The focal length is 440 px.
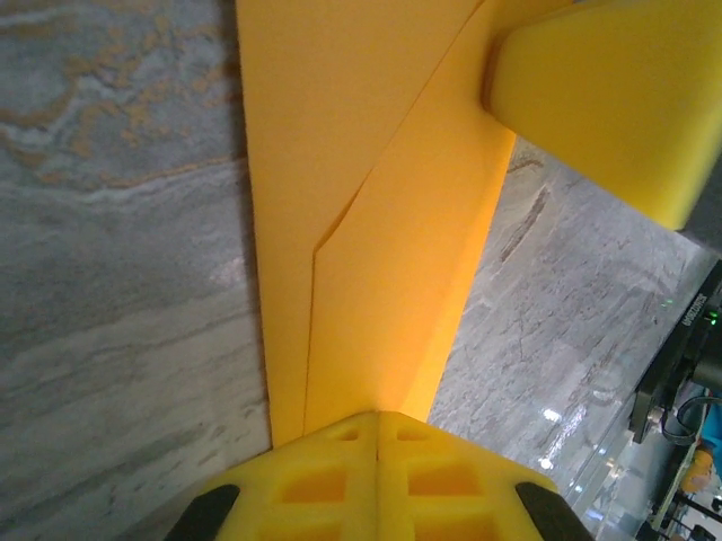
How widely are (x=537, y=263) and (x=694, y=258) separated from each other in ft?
0.837

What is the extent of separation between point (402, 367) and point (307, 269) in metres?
0.035

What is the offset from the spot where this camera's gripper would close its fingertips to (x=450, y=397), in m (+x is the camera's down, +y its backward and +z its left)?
(-0.002, -0.022, -0.021)

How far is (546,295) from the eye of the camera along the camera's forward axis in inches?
5.48

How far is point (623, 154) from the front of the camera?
6.8cm

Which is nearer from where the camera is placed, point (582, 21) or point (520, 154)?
point (582, 21)

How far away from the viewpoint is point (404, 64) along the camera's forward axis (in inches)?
2.66

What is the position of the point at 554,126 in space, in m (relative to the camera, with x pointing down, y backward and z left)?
(-0.025, -0.075, -0.032)

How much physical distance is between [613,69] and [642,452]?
0.466m

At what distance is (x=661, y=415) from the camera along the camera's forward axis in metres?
0.341

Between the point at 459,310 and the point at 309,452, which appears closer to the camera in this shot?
the point at 309,452

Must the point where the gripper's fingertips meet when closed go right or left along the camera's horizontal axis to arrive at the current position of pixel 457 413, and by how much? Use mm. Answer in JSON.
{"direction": "right", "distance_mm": 24}

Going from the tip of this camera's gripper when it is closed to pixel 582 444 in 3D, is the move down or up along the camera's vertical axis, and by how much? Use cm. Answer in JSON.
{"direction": "down", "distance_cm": 6.0}

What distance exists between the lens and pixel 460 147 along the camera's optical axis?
0.271 feet

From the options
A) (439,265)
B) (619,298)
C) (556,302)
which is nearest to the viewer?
(439,265)

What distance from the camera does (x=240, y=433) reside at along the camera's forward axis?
2.75 inches

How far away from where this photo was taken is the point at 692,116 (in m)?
0.060

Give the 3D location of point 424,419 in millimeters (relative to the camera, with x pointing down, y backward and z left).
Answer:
(36, -107, -14)

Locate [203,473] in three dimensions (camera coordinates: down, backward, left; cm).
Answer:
(3.1, -6.7, 2.5)

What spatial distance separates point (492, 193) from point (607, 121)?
2.9 centimetres

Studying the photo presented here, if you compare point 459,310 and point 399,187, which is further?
point 459,310

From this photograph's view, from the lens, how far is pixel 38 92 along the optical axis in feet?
0.132

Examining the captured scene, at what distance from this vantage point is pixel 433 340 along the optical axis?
97 mm

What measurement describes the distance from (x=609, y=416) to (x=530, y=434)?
0.434ft

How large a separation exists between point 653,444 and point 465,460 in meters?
0.514

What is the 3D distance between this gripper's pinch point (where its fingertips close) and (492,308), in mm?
47

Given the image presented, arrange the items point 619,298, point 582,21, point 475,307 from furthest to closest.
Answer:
point 619,298 → point 475,307 → point 582,21
